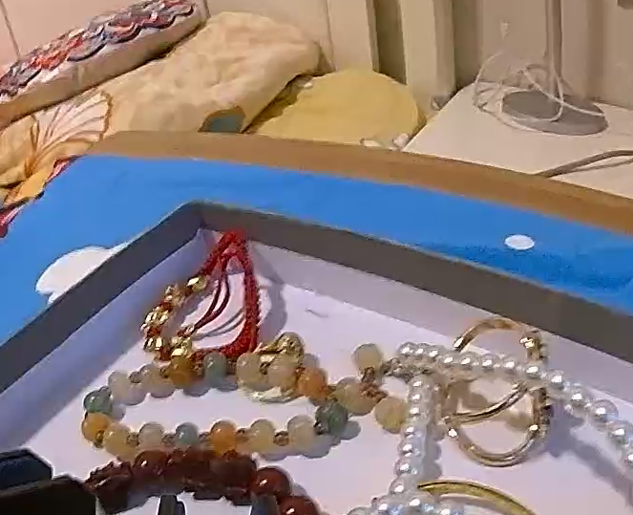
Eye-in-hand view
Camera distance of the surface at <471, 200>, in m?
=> 0.273
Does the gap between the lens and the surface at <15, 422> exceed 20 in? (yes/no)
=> No.
